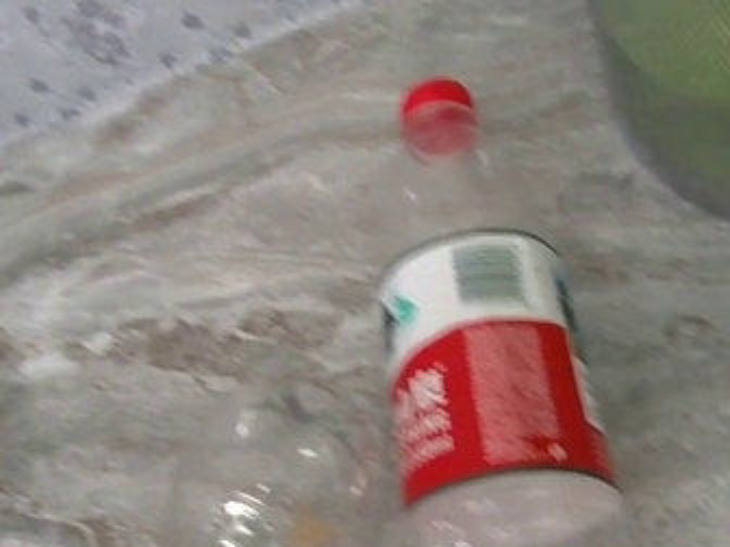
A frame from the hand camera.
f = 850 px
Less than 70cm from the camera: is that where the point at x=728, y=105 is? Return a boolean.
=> true
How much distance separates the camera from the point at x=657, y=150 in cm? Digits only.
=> 35.1
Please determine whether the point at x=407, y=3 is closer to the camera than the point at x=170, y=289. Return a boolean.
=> false
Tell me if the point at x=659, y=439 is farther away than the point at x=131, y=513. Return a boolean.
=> false
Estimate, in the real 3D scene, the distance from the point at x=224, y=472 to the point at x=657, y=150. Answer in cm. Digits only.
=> 21.6
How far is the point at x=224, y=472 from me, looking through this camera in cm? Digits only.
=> 34.2
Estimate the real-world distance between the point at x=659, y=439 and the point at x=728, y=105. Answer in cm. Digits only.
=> 11.3
